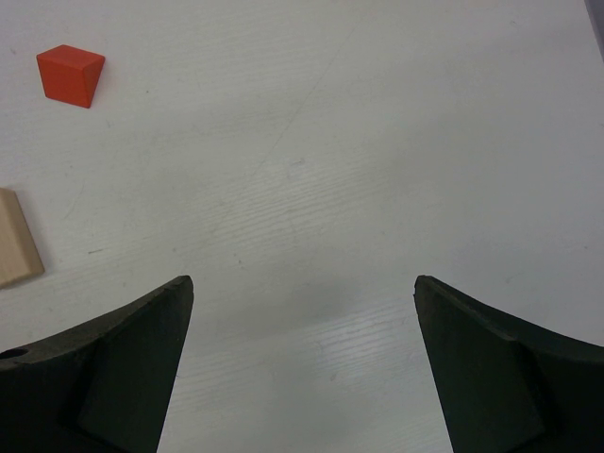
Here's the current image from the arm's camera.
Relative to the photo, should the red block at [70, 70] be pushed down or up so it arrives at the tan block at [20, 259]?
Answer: down
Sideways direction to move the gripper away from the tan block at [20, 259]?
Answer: right
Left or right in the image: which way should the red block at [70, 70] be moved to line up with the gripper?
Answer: right
